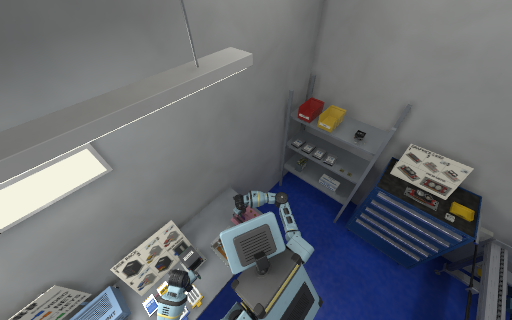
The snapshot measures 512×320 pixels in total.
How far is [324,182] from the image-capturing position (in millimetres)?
2273

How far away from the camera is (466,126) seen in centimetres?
139.5

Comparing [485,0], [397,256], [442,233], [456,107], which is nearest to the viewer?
[485,0]

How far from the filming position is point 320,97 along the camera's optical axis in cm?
205.9

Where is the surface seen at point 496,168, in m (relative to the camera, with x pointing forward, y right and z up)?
(1.414, 1.773, -0.063)

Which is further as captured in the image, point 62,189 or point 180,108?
point 180,108

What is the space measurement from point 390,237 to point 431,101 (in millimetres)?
1264

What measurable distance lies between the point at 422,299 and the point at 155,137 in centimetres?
278.2

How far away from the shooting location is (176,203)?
1.417 meters

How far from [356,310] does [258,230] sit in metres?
1.669

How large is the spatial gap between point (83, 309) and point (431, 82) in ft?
9.000

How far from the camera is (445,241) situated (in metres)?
1.490

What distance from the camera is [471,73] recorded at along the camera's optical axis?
1.235m

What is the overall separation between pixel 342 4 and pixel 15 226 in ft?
7.566

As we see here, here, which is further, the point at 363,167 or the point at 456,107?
the point at 363,167

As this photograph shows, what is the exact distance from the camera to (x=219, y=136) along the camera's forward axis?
141.1 cm

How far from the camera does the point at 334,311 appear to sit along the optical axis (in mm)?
1846

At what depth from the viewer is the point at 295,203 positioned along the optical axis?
263.7 centimetres

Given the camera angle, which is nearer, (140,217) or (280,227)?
(140,217)

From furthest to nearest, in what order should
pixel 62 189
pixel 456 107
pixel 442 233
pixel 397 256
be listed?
1. pixel 397 256
2. pixel 442 233
3. pixel 456 107
4. pixel 62 189

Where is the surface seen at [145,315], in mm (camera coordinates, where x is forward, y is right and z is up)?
(1215, -700, -985)

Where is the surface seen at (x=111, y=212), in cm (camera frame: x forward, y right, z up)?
(105.4, -79.4, -28.8)

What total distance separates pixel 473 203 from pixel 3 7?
2720mm
